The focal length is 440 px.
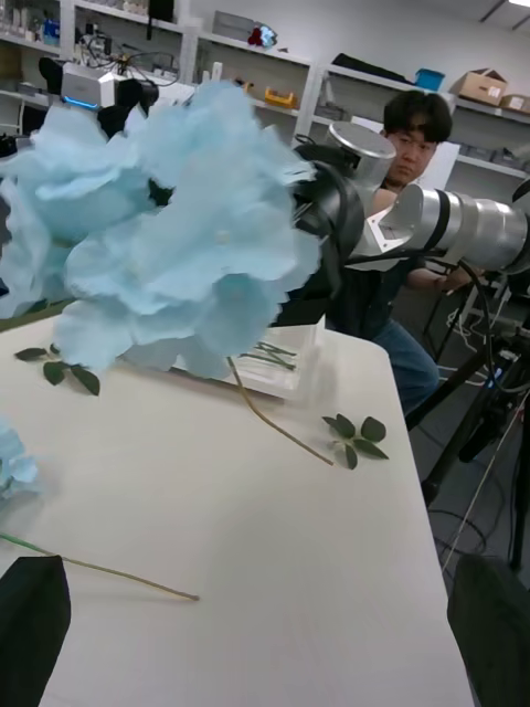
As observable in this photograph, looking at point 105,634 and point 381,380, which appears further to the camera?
point 381,380

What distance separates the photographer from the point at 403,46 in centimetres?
489.4

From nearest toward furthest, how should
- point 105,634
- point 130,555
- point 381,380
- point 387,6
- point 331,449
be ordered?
point 105,634
point 130,555
point 331,449
point 381,380
point 387,6

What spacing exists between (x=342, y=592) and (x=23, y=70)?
23.048 ft

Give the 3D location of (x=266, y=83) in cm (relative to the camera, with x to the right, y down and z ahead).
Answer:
(4.9, -325.2, 515.8)

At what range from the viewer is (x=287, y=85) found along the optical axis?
514.5 cm

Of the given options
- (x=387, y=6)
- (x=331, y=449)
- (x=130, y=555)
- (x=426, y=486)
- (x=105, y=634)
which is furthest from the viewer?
(x=387, y=6)

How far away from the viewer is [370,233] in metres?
0.417

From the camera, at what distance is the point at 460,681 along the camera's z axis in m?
0.402

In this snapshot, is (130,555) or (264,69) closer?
(130,555)

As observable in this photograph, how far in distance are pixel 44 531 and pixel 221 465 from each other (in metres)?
0.224

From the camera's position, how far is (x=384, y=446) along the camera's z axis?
0.712m

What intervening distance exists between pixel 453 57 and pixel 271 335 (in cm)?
558.5

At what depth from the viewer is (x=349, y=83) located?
5.067 m

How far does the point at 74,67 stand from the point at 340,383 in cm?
194.2

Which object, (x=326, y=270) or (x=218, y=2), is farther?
(x=218, y=2)

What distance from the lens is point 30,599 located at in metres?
0.089

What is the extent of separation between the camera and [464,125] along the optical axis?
4939 mm

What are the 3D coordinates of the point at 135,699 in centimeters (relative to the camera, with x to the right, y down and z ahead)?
(-9.8, 26.8, 33.1)

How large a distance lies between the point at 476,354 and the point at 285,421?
903 millimetres

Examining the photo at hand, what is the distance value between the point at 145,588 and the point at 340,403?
1.594ft

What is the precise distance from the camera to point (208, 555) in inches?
18.01

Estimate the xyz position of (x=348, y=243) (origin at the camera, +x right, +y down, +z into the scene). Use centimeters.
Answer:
(6.2, -8.0, 31.5)
